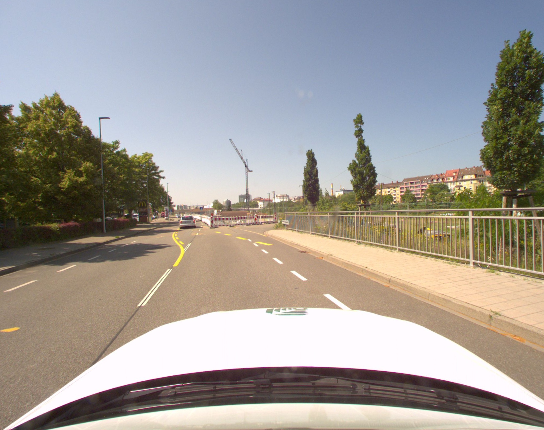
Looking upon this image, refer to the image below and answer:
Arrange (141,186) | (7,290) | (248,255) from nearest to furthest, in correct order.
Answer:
(7,290) < (248,255) < (141,186)

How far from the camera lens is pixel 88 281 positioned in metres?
6.48

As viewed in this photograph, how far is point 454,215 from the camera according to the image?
607 cm

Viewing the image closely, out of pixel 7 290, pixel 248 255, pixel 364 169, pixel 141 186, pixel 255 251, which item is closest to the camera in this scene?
pixel 7 290

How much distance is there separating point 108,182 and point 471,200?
29.7m

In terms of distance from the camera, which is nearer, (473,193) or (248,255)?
(473,193)

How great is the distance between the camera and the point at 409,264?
6132 millimetres

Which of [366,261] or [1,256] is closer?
[366,261]

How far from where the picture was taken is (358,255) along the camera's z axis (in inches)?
301

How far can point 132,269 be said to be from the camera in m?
7.70

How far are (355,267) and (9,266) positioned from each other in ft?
34.9

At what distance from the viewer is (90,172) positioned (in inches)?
816

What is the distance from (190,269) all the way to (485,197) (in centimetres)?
922

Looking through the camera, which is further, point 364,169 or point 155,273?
point 364,169

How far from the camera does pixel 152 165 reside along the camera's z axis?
5254 centimetres

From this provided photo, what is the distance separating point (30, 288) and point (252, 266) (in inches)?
202

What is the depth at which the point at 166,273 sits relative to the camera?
6895 mm

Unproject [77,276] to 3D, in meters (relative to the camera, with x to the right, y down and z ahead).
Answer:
(-5.24, 1.63, 7.23)

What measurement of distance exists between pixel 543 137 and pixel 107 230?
29.7 m

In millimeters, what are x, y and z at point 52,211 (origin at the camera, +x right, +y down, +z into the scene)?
(-18007, -276, 22032)

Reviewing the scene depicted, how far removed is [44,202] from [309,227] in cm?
1932

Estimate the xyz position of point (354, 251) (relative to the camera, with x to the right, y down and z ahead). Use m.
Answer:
(2.71, 1.19, 8.31)

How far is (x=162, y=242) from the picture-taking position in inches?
588
